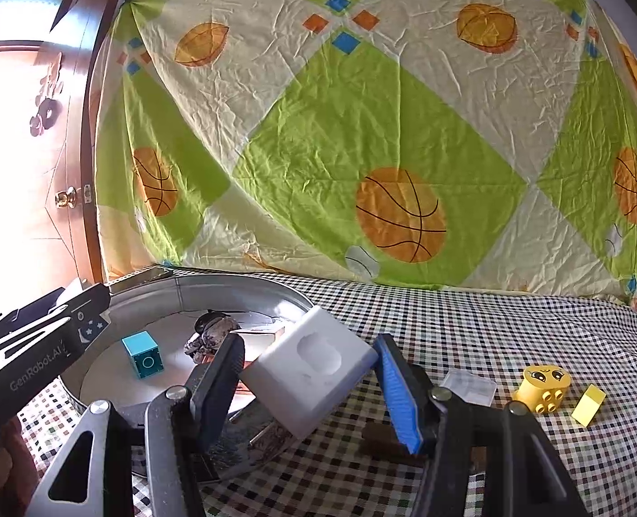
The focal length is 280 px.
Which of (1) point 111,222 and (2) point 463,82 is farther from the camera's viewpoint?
(1) point 111,222

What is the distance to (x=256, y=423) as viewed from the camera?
141 millimetres

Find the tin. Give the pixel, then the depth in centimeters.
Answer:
(232,283), 35.5 centimeters

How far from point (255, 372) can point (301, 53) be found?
0.495 m

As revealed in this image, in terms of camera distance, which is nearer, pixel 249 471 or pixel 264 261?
pixel 249 471

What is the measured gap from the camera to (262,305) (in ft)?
1.136

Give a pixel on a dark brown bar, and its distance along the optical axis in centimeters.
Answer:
[387, 442], 15.4 centimeters

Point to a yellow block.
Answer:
(589, 405)

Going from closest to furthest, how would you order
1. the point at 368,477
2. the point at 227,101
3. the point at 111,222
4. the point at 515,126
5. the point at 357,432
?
the point at 368,477 → the point at 357,432 → the point at 515,126 → the point at 227,101 → the point at 111,222

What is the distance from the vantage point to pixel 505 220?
39.1 cm

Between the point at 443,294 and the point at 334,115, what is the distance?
35.6 centimetres

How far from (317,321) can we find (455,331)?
299mm

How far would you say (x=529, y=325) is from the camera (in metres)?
0.323

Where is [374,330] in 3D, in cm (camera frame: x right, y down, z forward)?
(7.3, 9.3, 34.8)

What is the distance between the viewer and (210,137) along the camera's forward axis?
47.2cm

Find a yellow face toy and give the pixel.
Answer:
(542,383)

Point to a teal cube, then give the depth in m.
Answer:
(144, 353), 0.220 m

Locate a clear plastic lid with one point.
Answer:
(468, 384)

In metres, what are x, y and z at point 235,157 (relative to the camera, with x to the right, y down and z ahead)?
(-0.152, -0.189, 0.474)

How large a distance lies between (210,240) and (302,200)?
0.217m

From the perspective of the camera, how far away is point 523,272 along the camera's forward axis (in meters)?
0.410

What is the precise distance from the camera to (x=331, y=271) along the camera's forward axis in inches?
20.39

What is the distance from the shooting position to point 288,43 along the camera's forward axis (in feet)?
1.261
